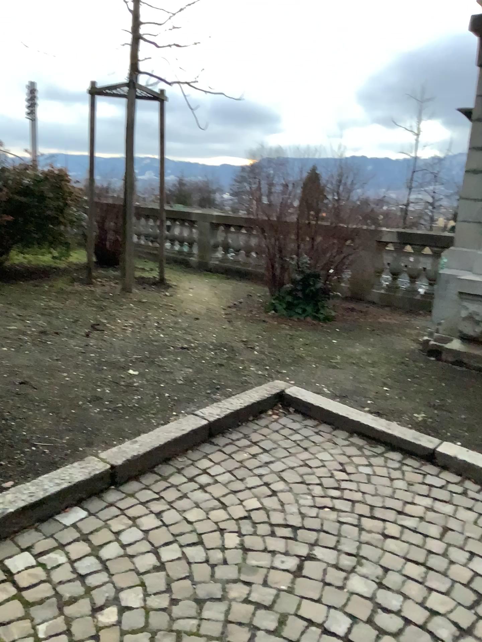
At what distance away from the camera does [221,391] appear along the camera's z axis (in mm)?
3611

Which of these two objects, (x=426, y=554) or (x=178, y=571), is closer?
(x=178, y=571)

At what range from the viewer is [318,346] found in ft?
15.3

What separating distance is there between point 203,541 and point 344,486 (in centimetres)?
84

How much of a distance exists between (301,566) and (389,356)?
2.68 m

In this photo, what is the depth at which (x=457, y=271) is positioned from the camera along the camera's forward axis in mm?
4695

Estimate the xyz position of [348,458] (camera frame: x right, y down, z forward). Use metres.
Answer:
(0.62, 0.82, 3.01)

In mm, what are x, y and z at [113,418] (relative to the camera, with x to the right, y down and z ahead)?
(-739, 611, 3086)

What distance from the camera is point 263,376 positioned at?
394 centimetres

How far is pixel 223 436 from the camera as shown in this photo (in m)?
3.19

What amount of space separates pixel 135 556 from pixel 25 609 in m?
0.44

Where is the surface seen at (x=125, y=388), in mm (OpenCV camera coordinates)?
(-751, 491, 3482)

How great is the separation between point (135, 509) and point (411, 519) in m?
1.29

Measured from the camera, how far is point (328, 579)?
2082 mm

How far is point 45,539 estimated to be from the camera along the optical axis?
219 centimetres

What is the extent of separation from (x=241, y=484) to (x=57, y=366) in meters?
1.70

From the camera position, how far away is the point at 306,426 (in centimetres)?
340

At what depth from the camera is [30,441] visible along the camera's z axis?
277cm

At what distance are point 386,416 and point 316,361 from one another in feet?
3.33
